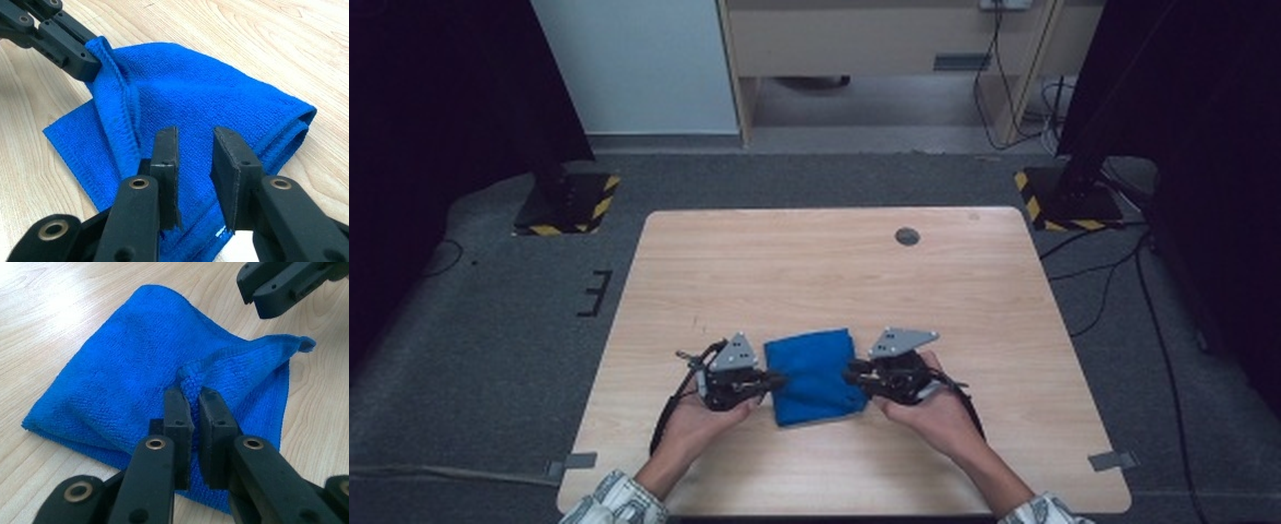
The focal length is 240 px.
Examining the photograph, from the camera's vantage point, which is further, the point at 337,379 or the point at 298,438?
the point at 337,379

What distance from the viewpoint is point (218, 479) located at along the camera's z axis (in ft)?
0.253

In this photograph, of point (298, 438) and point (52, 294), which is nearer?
point (298, 438)

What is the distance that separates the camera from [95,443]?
0.139m

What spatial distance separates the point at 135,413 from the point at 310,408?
0.135m

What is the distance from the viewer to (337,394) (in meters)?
0.196

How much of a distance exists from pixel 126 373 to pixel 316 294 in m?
0.259

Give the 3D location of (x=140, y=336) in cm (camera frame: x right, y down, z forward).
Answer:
(-2.5, -4.1, 17.3)

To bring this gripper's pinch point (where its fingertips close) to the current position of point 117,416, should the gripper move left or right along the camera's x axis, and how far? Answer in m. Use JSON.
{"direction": "left", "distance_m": 0.036}

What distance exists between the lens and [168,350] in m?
0.172

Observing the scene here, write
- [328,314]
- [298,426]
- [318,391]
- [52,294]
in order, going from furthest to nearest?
[328,314] → [52,294] → [318,391] → [298,426]

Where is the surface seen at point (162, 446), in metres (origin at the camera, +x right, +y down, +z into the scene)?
(-0.004, 0.015, 0.068)

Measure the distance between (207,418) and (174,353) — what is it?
10.0 centimetres

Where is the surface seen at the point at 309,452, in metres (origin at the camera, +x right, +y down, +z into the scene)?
(0.090, 0.040, 0.162)

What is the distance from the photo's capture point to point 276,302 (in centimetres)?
14.1

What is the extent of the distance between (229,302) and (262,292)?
0.118 meters

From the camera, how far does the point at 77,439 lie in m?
0.138

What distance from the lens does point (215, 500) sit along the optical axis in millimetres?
107

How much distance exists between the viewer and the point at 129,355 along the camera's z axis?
0.538 ft

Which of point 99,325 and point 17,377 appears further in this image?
point 99,325

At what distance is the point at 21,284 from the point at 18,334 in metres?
0.078

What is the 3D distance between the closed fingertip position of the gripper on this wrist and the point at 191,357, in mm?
72

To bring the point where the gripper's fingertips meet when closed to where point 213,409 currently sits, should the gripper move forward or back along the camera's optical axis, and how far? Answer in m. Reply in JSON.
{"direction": "back", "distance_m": 0.029}

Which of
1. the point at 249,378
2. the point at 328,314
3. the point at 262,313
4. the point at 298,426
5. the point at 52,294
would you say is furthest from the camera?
the point at 328,314

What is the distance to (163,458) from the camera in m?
0.062

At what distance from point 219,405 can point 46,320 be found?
19.2cm

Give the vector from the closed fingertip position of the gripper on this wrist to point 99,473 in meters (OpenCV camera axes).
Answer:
(-0.048, 0.038, 0.020)
